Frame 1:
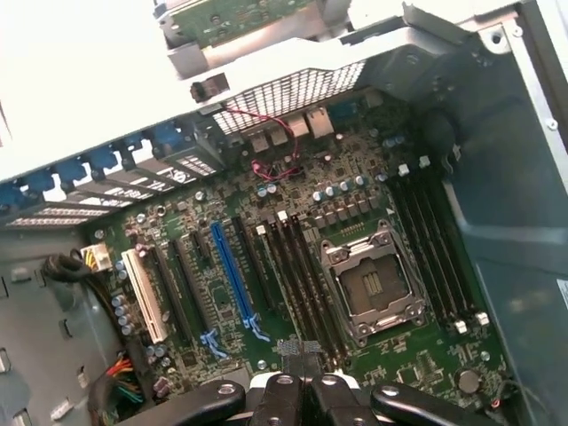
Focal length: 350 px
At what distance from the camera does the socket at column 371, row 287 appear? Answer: 32.1 centimetres
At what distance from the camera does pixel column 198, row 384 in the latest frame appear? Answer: 32.2 centimetres
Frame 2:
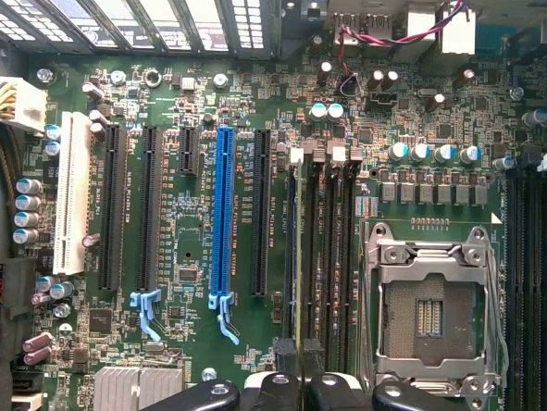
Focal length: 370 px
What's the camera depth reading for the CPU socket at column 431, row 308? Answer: 20.2 centimetres
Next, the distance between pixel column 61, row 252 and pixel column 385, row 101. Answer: 19.3 centimetres
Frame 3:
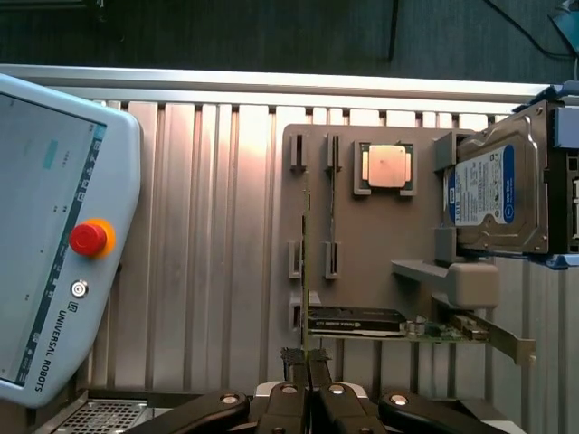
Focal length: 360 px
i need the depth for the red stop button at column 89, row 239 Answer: 31.5 centimetres
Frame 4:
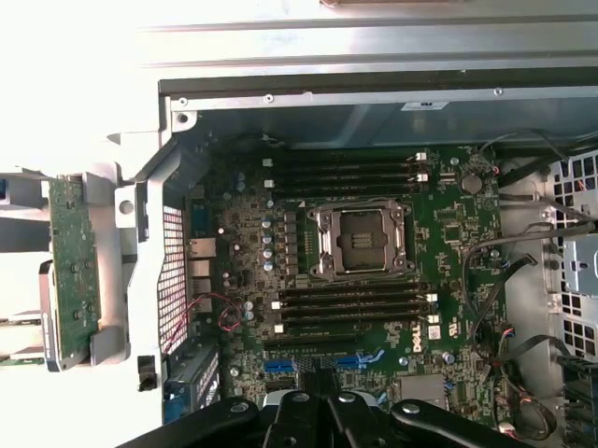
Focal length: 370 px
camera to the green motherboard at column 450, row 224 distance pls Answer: 36.6 centimetres
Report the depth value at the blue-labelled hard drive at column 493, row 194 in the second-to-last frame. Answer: 28.1 centimetres
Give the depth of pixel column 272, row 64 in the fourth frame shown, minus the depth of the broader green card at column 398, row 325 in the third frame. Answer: 9.2 centimetres
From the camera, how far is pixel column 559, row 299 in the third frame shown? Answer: 38.1 centimetres
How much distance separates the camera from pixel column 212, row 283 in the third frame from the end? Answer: 19.7 centimetres
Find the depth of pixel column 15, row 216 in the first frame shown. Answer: 22.3 centimetres
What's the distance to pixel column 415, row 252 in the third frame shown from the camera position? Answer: 37.2 centimetres
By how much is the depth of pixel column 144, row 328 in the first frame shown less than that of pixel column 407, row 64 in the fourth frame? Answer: 6.8 centimetres
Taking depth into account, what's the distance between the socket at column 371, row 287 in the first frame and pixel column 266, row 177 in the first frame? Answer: 14.0 centimetres
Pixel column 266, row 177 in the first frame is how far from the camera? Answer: 32.3 centimetres
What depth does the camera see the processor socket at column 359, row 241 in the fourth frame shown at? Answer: 36.0 centimetres
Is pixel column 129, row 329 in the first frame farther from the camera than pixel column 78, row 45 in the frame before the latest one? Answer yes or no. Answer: no
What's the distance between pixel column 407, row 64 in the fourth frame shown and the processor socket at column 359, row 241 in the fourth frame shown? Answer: 19.8 centimetres
